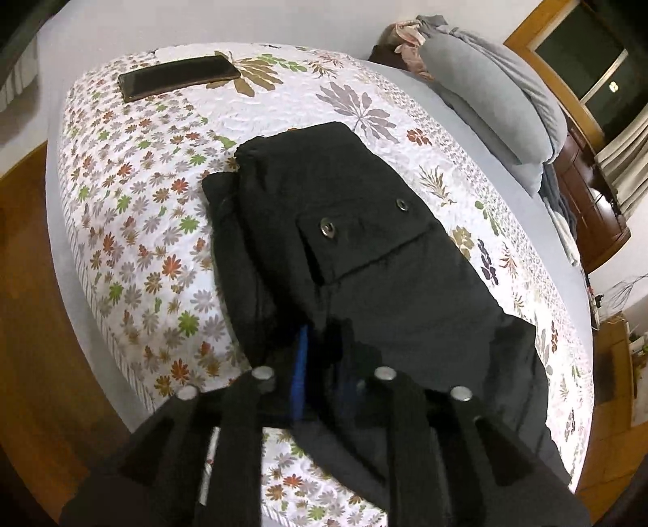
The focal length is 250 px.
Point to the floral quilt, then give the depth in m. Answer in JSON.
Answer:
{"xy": [134, 211], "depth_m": 0.134}

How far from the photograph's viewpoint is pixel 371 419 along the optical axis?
6.8 centimetres

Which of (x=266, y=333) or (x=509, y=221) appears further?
(x=509, y=221)

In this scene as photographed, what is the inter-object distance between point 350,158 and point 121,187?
0.187m

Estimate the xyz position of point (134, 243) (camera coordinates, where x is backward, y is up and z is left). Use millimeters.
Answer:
(-129, 16, 126)

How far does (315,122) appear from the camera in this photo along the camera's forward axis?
0.273 metres

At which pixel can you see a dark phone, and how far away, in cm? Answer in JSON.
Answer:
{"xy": [180, 77], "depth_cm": 20.0}

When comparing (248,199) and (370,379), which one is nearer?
(370,379)

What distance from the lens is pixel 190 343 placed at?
12.7cm

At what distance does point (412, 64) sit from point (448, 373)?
1685mm

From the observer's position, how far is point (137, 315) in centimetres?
12.0

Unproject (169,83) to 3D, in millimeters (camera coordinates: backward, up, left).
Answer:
(-189, 217, 184)

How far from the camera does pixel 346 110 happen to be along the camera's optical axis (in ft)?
1.100

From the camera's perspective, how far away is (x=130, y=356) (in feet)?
0.369

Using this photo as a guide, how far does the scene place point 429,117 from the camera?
0.565 m

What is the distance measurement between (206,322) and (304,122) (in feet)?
0.814

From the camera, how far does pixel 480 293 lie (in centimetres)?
21.7

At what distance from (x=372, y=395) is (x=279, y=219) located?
0.105m

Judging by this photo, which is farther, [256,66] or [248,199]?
[256,66]
